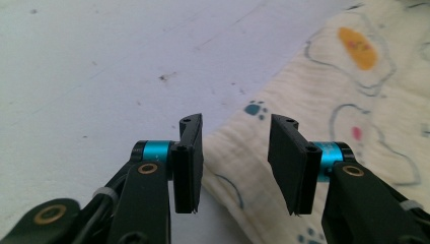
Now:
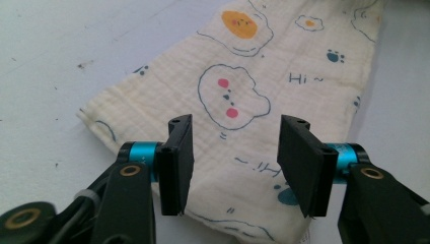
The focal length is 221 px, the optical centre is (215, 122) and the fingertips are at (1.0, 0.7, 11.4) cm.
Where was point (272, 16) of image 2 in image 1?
[391, 41]
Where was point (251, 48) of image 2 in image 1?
[371, 84]
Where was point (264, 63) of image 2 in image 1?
[387, 106]
